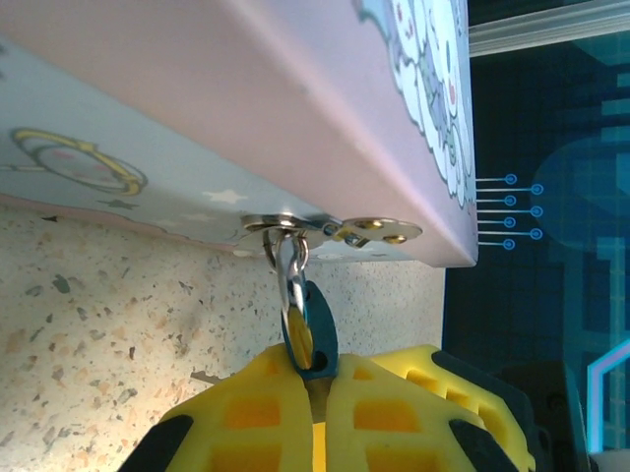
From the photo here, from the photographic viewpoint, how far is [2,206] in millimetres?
81

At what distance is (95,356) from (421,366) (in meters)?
0.091

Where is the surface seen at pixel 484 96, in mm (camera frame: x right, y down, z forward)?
(303, -247, 678)

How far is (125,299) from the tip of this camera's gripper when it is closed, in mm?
59

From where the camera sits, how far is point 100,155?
5.1 centimetres

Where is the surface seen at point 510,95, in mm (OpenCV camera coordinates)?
(339, -242, 658)

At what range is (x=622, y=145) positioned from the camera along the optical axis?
575 mm

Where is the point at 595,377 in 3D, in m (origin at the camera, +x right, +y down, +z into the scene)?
(0.407, 0.206, 0.551)

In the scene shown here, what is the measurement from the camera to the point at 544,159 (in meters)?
0.620

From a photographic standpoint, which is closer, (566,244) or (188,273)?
(188,273)

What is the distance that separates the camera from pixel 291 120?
0.041 metres

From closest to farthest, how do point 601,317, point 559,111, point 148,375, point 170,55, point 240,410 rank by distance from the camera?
point 170,55, point 240,410, point 148,375, point 601,317, point 559,111

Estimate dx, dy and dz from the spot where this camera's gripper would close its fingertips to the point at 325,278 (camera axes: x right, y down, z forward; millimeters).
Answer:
(5, -9, 129)

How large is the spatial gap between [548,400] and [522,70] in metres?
0.681

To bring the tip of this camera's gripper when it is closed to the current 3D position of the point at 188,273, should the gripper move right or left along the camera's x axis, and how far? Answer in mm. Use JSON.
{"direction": "left", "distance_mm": 44}

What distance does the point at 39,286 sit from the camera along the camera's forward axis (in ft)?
0.288

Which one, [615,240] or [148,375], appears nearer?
[148,375]

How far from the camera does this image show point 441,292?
1.889ft

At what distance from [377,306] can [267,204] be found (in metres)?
0.254

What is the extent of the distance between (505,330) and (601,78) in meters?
0.428

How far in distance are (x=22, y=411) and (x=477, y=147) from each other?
0.711m

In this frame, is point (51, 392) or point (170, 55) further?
point (51, 392)

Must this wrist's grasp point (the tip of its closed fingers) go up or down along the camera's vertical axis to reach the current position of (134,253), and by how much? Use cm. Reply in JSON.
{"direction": "up", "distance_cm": 2.9}

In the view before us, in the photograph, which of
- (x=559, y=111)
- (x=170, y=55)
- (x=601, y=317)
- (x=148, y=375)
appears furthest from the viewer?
(x=559, y=111)

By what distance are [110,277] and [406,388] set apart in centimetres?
8.1

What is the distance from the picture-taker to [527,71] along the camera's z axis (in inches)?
25.62

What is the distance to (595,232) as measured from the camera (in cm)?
57.5
